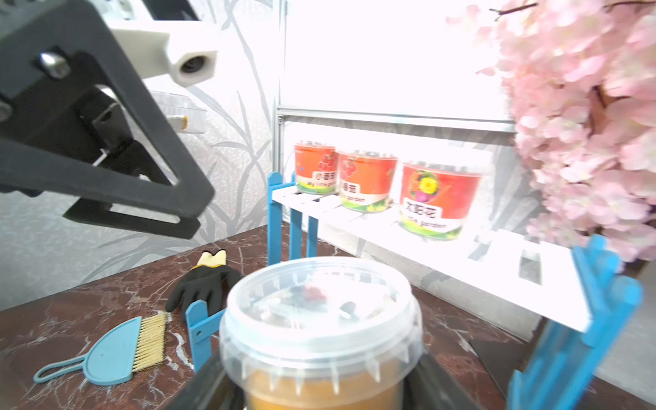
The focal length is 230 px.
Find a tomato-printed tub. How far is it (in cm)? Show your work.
Position in the image: (315, 155)
Edge pixels: (316, 142), (316, 193)
Apparent size = 193 − 142 = 51 px
Real size ≈ 5.6 cm
Distance = focal length × real size ÷ apparent size = 230 × 5.6 ÷ 51 = 25.3 cm
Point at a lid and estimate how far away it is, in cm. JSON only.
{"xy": [449, 158], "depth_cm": 16.6}
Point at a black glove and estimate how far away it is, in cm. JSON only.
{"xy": [199, 285], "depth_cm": 49.6}
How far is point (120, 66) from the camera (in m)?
0.09
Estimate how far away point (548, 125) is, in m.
0.29
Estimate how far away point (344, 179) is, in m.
0.23
